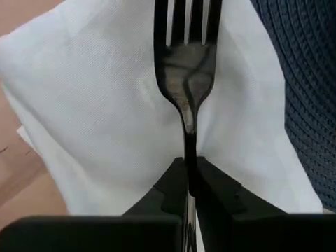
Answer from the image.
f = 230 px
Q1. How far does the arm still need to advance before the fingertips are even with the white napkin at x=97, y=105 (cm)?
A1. Close to 2.3 centimeters.

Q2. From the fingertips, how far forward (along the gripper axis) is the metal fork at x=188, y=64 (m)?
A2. Roughly 0.017 meters.

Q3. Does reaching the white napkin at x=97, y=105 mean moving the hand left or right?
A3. left

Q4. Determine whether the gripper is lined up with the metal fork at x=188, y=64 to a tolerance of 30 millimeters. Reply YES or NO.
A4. NO.

